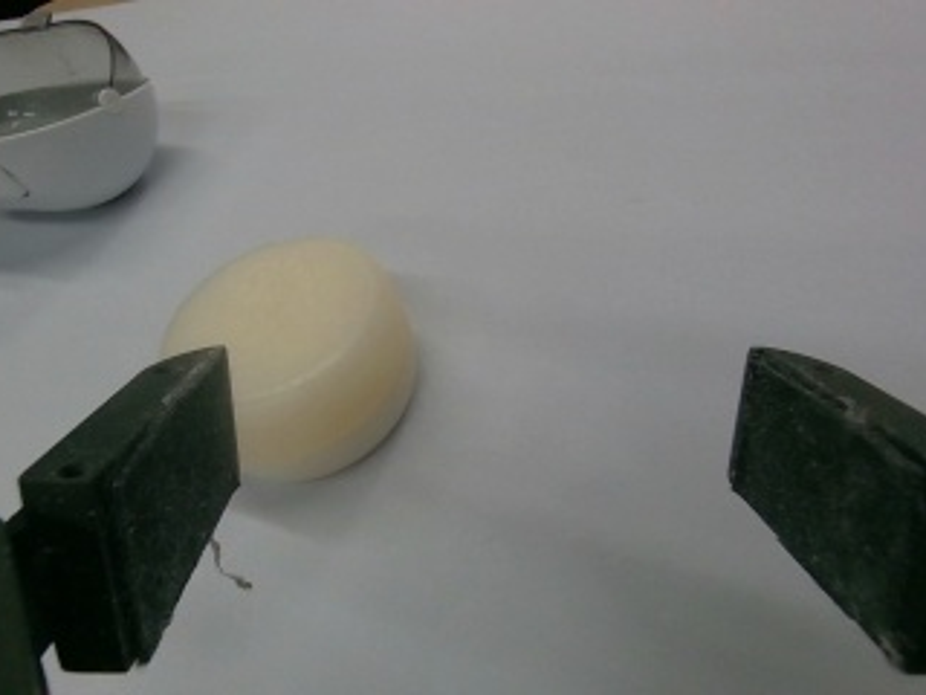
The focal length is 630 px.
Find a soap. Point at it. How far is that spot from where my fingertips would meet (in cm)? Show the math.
Where the fingertips would meet: at (482, 383), depth ≈ 11.2 cm
Soap: at (305, 357), depth ≈ 14.8 cm
Ahead = object depth − fingertip depth = 14.8 − 11.2 = 3.6 cm
Right of the fingertips ≈ -3.9 cm
Down from the fingertips ≈ -0.4 cm
Total distance = √(ahead² + right² + down²) = √(3.6² + (-3.9)² + (-0.4)²) = 5.3 cm
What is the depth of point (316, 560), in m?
0.154
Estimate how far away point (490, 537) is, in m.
0.146
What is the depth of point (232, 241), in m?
0.251
